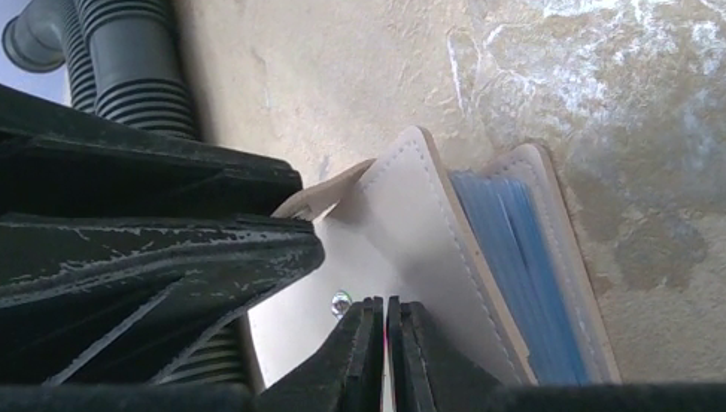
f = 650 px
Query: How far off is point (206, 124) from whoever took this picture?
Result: Along the camera's viewing axis, point (206, 124) is 326 millimeters out.
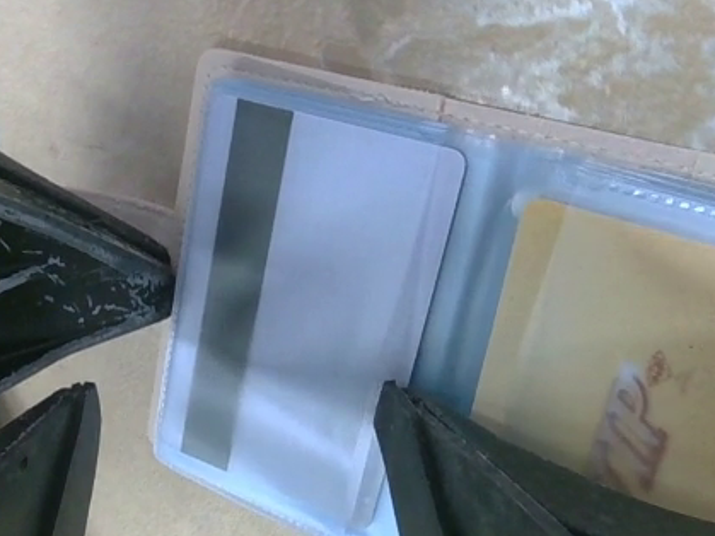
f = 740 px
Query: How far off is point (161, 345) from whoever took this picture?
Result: Along the camera's viewing axis, point (161, 345) is 190 millimeters out.
